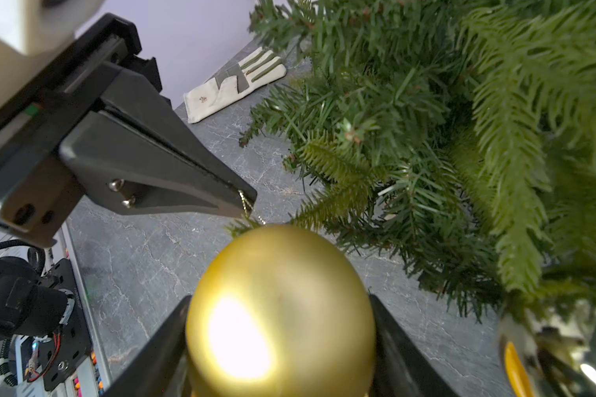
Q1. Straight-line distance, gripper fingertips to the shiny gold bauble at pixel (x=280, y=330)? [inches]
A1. The Euclidean distance from the gripper fingertips to the shiny gold bauble at pixel (x=280, y=330) is 1.3 inches.

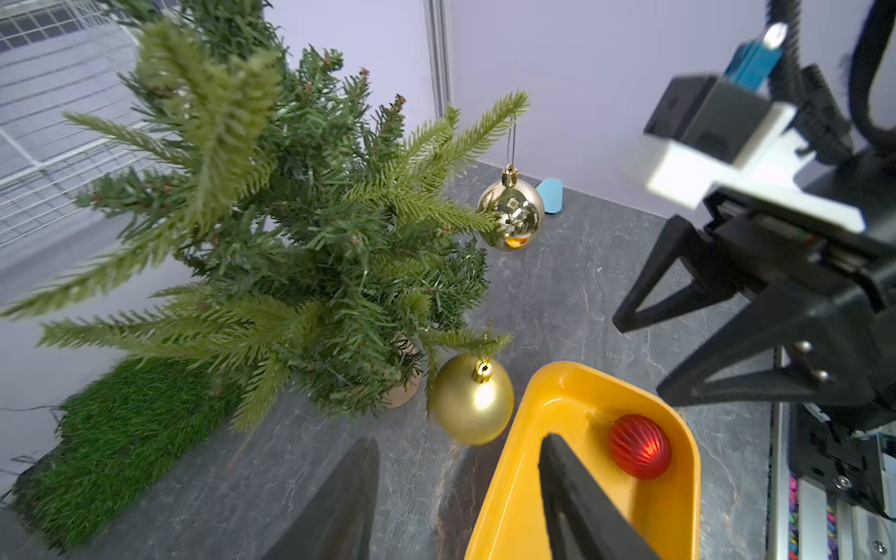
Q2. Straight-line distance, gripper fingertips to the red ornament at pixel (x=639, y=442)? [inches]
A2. The Euclidean distance from the gripper fingertips to the red ornament at pixel (x=639, y=442) is 12.4 inches.

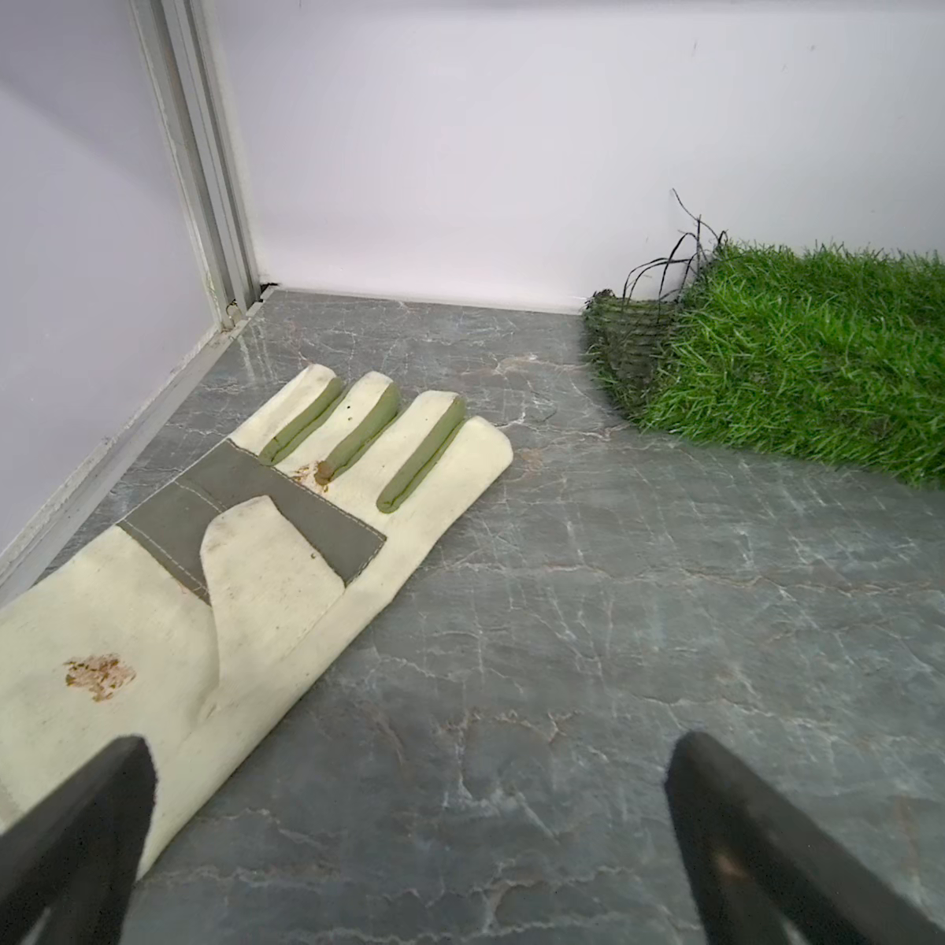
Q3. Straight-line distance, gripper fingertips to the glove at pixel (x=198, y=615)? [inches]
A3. The Euclidean distance from the gripper fingertips to the glove at pixel (x=198, y=615) is 6.1 inches.

